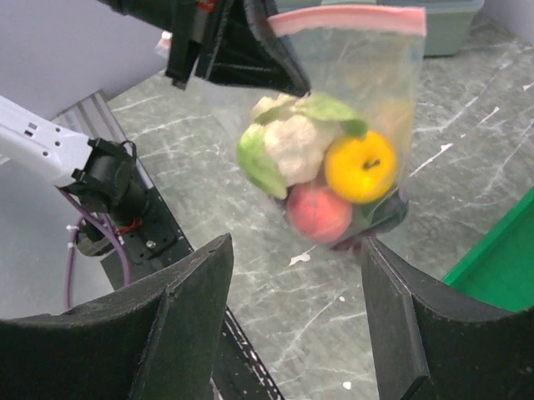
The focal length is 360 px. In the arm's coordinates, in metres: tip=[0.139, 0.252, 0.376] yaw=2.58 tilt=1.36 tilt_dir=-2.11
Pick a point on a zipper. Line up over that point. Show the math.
Zipper: pixel (347, 18)
Going straight down, the gripper lands at: (344, 344)
Gap right in the picture ≈ 0.027 m
Gap up in the picture ≈ 0.148 m
Picture right, in the arm's axes = (cos(yaw), sin(yaw)) = (cos(2.58), sin(2.58)) = (-0.846, 0.533)
Picture up, in the arm's axes = (-sin(yaw), cos(yaw)) = (-0.533, -0.846)
Move = gap right × picture right + gap up × picture up = 0.027 × (-0.846, 0.533) + 0.148 × (-0.533, -0.846) = (-0.102, -0.111) m
Target = tip + move = (0.139, 0.252) + (-0.102, -0.111) = (0.037, 0.141) m
Length of the move = √((-0.102)² + (-0.111)²) = 0.151 m
Lined up before moving (within 0.02 m)? 0.151 ≥ 0.02, so no
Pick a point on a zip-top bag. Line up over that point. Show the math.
Zip-top bag: pixel (342, 125)
Going straight down, the gripper lands at: (344, 344)
Gap right in the picture ≈ 0.017 m
Gap up in the picture ≈ 0.167 m
Picture right, in the arm's axes = (cos(yaw), sin(yaw)) = (cos(2.58), sin(2.58)) = (-0.846, 0.533)
Picture up, in the arm's axes = (-sin(yaw), cos(yaw)) = (-0.533, -0.846)
Move = gap right × picture right + gap up × picture up = 0.017 × (-0.846, 0.533) + 0.167 × (-0.533, -0.846) = (-0.103, -0.132) m
Target = tip + move = (0.139, 0.252) + (-0.103, -0.132) = (0.036, 0.120) m
Length of the move = √((-0.103)² + (-0.132)²) = 0.167 m
Lined up before moving (within 0.02 m)? 0.167 ≥ 0.02, so no
